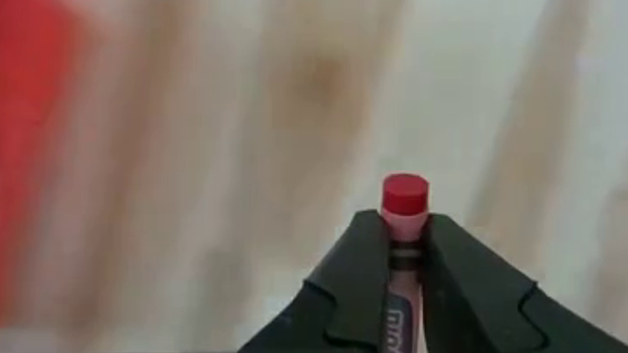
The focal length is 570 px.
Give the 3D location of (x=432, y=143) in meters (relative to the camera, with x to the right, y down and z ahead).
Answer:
(0.041, -0.011, 0.192)

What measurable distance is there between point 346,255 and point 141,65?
5.04 inches

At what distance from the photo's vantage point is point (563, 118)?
0.19 meters

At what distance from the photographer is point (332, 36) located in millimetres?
182

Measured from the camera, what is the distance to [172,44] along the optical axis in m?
0.18

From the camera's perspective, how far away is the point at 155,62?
0.613 feet

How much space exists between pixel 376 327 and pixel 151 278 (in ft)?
0.52

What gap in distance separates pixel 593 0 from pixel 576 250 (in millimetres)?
88

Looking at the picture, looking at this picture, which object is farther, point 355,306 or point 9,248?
point 9,248

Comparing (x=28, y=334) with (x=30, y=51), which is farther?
(x=28, y=334)

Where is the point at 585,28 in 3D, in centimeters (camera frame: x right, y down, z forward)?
(9.0, -4.9, 17.9)

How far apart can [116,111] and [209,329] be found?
8.5 centimetres

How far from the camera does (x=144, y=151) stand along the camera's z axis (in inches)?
7.70

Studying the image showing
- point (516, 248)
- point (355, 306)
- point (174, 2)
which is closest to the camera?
point (355, 306)

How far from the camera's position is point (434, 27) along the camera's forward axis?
0.18 meters

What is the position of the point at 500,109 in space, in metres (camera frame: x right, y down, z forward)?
(0.063, -0.023, 0.187)

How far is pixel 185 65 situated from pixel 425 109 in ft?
0.26

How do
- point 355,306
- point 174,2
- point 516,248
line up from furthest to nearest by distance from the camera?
point 516,248 > point 174,2 > point 355,306

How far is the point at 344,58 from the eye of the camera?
184mm

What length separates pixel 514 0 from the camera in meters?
0.18

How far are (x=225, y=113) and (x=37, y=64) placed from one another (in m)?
0.06

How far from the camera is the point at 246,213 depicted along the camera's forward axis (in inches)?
7.90
